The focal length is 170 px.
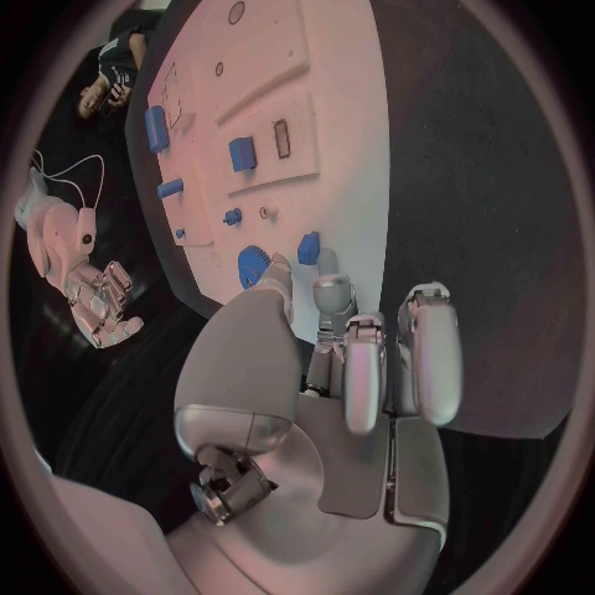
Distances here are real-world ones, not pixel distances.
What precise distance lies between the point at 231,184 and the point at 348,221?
125 mm

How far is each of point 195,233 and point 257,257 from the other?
13.9 centimetres

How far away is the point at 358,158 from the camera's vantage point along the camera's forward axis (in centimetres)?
9.6

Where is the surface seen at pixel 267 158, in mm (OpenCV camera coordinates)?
(-27, -93, 121)

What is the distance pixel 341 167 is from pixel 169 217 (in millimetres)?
321

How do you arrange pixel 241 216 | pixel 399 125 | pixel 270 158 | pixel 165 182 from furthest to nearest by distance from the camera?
pixel 165 182 → pixel 241 216 → pixel 270 158 → pixel 399 125

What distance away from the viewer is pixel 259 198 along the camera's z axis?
6.02 inches

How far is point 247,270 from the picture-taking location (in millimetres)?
191

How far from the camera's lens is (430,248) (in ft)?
0.324

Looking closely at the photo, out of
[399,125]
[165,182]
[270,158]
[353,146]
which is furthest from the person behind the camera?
[165,182]

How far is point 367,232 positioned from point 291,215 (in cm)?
6.7

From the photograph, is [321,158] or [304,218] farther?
[304,218]

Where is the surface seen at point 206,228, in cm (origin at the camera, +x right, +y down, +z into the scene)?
(-13.6, -8.1, 21.6)

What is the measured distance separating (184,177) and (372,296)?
0.877ft

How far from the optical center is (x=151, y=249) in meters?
0.792

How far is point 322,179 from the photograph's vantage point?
0.380 ft

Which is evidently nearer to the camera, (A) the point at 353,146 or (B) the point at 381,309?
(A) the point at 353,146

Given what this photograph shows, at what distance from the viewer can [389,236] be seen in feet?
0.365

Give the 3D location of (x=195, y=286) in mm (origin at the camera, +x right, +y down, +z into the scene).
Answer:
(-257, -22, 367)

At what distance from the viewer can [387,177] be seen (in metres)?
0.093

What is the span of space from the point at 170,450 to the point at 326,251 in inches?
21.78

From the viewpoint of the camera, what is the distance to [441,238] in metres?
0.091
